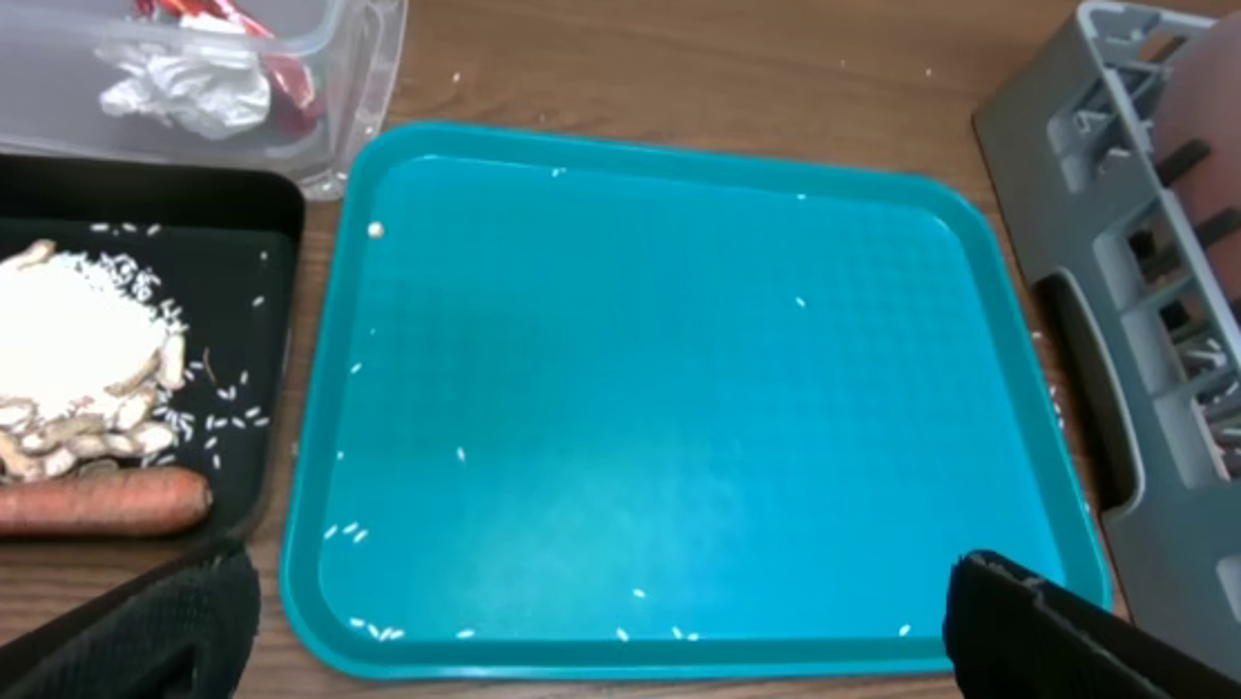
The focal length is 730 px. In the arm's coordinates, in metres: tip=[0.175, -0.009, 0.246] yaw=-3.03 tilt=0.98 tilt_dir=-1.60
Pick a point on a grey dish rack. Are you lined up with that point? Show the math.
Grey dish rack: at (1199, 407)
Spot straight below the gripper: (485, 676)
Offset right in the picture ≈ 0.353 m
Offset up in the picture ≈ 0.125 m
Picture right, in the arm's axes = (cos(yaw), sin(yaw)) = (cos(-3.03), sin(-3.03)) = (-0.994, -0.111)
Picture up, in the arm's axes = (-sin(yaw), cos(yaw)) = (0.111, -0.994)
Move = offset right × picture right + offset up × picture up = 0.353 × (-0.994, -0.111) + 0.125 × (0.111, -0.994) = (-0.337, -0.163) m
Target = tip + move = (0.175, -0.009) + (-0.337, -0.163) = (-0.162, -0.172) m
Length of the move = √((-0.337)² + (-0.163)²) = 0.374 m
Lined up (within 0.02 m)? 0.374 ≥ 0.02, so no
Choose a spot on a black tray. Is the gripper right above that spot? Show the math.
Black tray: at (228, 215)
Spot straight below the gripper: (485, 676)
Offset right in the picture ≈ -0.153 m
Offset up in the picture ≈ 0.217 m
Picture right, in the arm's axes = (cos(yaw), sin(yaw)) = (cos(-3.03), sin(-3.03)) = (-0.994, -0.111)
Picture up, in the arm's axes = (-sin(yaw), cos(yaw)) = (0.111, -0.994)
Move = offset right × picture right + offset up × picture up = -0.153 × (-0.994, -0.111) + 0.217 × (0.111, -0.994) = (0.176, -0.199) m
Target = tip + move = (0.175, -0.009) + (0.176, -0.199) = (0.351, -0.208) m
Length of the move = √(0.176² + (-0.199)²) = 0.266 m
Lined up (within 0.02 m)? 0.266 ≥ 0.02, so no
